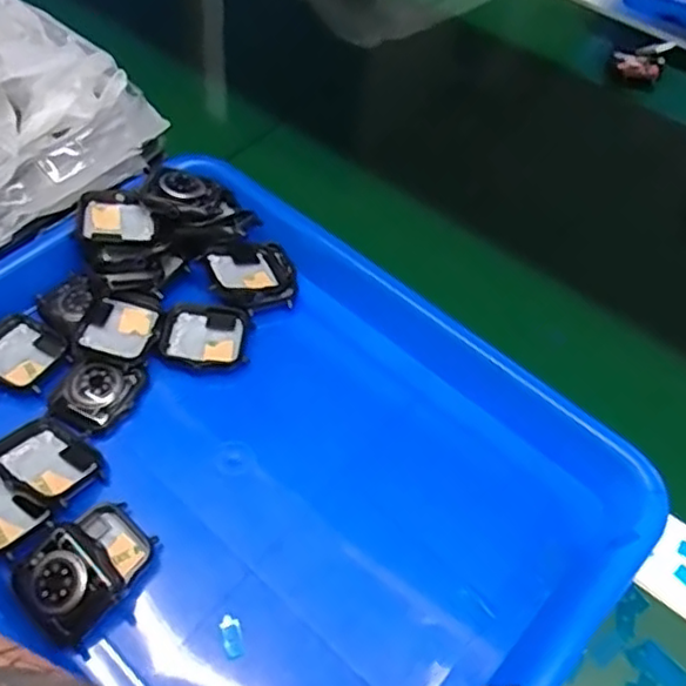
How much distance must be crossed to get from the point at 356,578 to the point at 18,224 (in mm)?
253

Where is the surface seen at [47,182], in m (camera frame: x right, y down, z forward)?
(-0.157, -0.085, 0.376)

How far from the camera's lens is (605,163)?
1496mm

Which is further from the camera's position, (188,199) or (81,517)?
(188,199)

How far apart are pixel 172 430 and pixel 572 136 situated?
138.8 cm

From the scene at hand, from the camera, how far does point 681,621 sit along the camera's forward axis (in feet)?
1.023

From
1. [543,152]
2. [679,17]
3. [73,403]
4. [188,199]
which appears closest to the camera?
[73,403]

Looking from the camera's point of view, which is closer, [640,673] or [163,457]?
[640,673]

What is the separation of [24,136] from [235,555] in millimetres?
235

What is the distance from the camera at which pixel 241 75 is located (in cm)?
102.5

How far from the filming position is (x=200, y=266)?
15.50 inches

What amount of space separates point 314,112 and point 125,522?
140.9 cm

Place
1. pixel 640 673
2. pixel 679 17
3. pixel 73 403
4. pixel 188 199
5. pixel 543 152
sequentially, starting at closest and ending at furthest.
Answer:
pixel 640 673 < pixel 73 403 < pixel 188 199 < pixel 679 17 < pixel 543 152

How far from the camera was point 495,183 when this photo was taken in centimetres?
173.3

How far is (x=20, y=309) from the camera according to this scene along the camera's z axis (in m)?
0.383

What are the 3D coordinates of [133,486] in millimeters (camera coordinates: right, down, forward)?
(-99, 68, 334)

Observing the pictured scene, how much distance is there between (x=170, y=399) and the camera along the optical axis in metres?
0.358

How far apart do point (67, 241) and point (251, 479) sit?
0.549ft

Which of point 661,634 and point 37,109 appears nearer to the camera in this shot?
point 661,634

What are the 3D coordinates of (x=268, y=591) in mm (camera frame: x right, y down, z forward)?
(-32, 107, 305)

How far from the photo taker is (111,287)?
0.363 meters

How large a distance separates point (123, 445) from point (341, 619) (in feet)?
0.434

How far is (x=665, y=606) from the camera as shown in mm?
314
